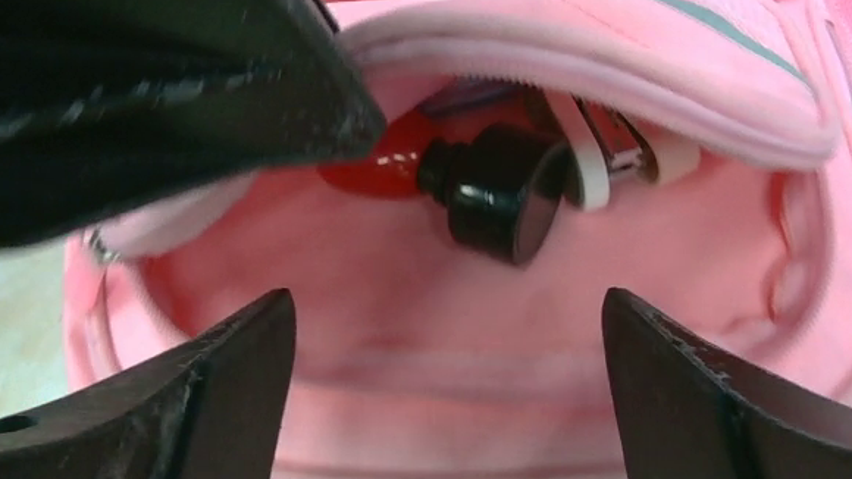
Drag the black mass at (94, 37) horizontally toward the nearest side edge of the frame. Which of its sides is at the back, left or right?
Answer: right
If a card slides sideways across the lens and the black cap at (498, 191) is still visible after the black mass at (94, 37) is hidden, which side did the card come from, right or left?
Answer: left
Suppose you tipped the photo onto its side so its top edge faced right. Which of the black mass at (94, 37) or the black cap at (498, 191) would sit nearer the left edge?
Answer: the black cap
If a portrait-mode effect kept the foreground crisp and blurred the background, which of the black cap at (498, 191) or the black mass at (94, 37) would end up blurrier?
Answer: the black cap
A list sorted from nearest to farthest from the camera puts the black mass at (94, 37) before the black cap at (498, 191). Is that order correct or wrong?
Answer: correct
